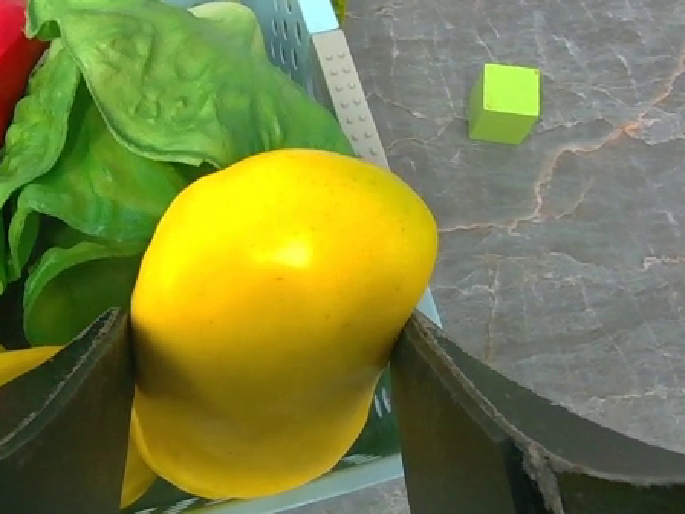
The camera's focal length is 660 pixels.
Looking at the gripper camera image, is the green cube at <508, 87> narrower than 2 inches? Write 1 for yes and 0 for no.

1

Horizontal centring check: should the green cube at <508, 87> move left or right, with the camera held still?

Left.

